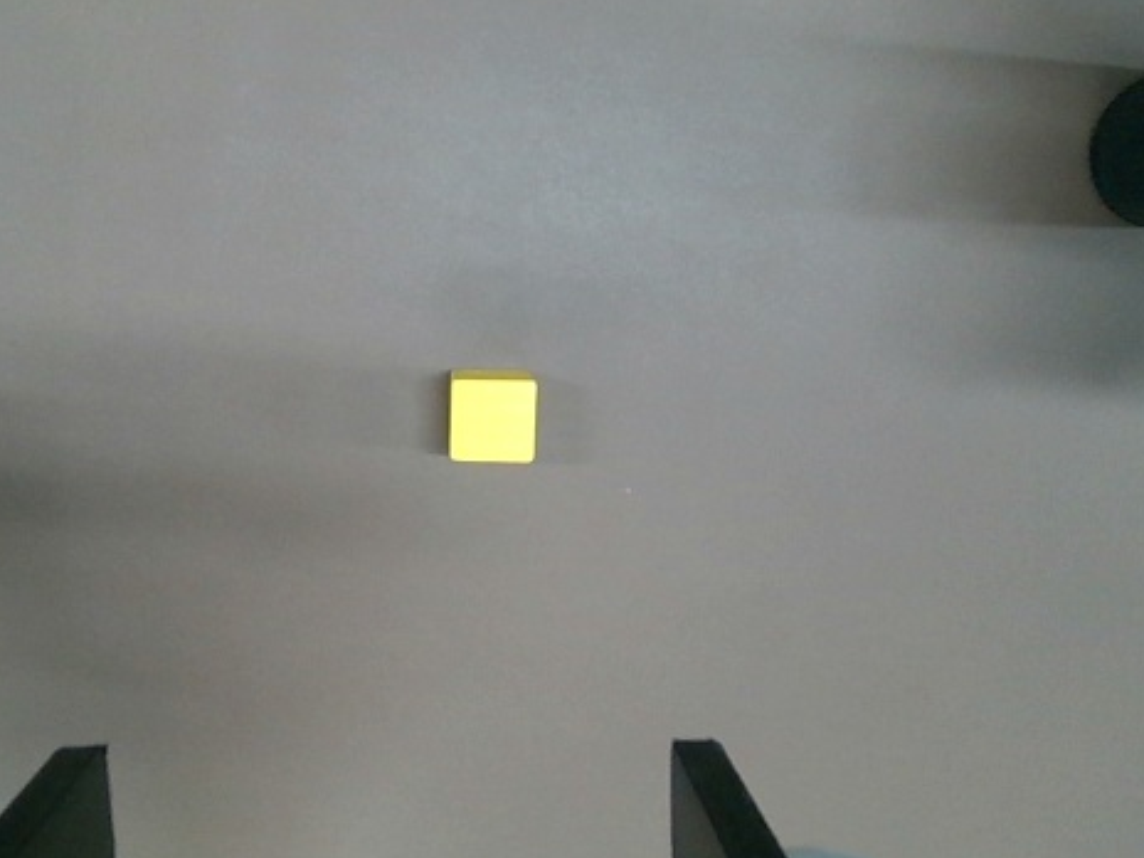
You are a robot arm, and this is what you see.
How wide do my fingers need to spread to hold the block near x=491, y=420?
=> ~5.1cm
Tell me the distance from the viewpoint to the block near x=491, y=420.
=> ~56.7cm
